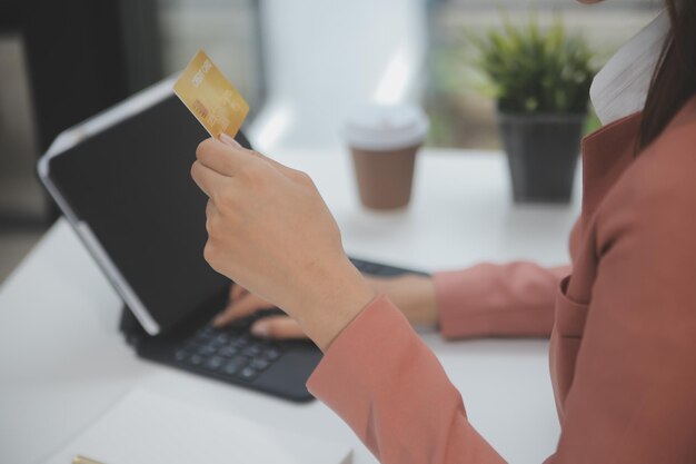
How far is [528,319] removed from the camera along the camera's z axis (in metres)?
0.96

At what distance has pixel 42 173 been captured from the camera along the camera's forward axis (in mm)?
861

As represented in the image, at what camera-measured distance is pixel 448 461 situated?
2.04 feet

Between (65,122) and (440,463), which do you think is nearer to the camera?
(440,463)

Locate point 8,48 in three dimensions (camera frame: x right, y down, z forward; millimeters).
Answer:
(-866, -468, 2314)

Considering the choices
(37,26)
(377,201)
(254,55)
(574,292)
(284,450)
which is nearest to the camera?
(574,292)

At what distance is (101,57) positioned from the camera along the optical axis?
7.03 feet

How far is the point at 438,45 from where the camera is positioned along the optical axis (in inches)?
115

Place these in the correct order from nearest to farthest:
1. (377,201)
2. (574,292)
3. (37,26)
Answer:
(574,292) < (377,201) < (37,26)

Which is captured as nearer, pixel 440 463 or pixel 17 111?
pixel 440 463

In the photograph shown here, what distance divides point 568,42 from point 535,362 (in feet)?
1.69

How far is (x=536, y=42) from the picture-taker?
4.04 ft

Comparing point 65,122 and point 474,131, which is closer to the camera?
point 65,122

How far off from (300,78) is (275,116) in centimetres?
17

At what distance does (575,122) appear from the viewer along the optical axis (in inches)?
48.0

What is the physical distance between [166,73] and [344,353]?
5.81ft

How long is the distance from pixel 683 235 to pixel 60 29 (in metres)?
1.87

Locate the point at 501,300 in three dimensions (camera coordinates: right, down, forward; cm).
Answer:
(16, 7, 96)

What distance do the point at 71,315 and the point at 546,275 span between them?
53 centimetres

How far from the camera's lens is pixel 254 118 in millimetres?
2508

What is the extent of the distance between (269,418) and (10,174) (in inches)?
74.6

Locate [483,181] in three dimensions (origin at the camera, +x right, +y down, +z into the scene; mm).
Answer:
(204, -76, 1372)

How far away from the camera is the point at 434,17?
9.41 ft
